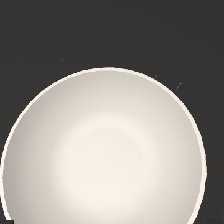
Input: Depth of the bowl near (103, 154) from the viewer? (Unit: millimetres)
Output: 215mm
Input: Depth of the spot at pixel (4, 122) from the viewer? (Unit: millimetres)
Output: 251mm
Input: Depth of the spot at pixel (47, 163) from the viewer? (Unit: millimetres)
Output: 215mm
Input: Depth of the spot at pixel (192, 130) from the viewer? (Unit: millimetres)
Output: 175mm
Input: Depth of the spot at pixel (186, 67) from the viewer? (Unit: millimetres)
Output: 236mm
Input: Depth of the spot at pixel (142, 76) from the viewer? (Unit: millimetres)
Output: 198mm
